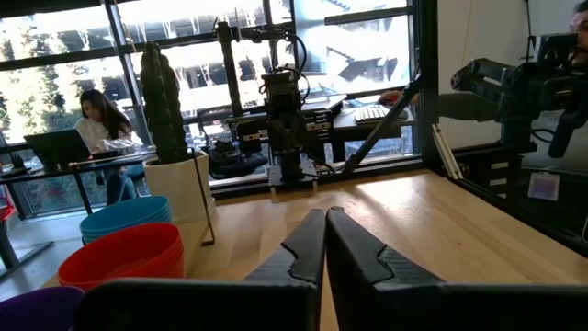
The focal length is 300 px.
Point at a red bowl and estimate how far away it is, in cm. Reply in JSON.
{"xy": [135, 252], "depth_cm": 37.4}
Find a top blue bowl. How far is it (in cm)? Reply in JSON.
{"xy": [123, 214], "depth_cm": 47.1}
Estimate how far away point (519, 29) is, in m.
2.791
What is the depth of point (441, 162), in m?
0.771
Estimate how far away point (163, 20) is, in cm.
312.0
